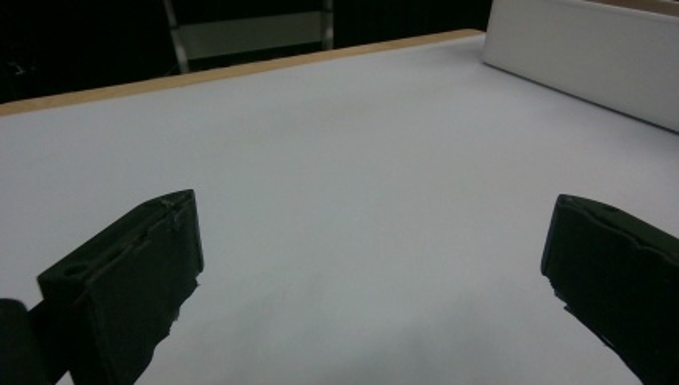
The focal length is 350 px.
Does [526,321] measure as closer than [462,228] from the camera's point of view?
Yes

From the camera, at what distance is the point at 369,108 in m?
0.37

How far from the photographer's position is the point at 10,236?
21.3 cm

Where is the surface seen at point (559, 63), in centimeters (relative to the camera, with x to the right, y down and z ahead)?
(25.5, -15.0, 39.9)

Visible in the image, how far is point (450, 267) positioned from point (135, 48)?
1.67m

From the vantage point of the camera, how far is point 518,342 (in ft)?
0.55

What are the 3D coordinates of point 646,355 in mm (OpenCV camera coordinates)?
(58, 31, 66)

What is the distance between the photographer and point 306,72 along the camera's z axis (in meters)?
0.45

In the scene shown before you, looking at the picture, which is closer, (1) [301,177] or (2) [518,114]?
(1) [301,177]

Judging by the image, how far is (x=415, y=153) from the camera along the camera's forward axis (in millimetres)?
299

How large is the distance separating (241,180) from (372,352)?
159mm

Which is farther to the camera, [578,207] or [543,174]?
[543,174]

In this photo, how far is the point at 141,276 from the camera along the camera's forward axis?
0.07 meters

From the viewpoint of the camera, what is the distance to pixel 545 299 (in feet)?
0.61

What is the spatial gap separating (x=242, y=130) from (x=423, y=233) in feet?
0.64

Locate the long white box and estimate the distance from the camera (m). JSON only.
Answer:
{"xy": [585, 55], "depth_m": 0.375}

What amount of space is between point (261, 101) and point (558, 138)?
0.973 feet

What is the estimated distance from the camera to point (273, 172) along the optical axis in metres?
0.27
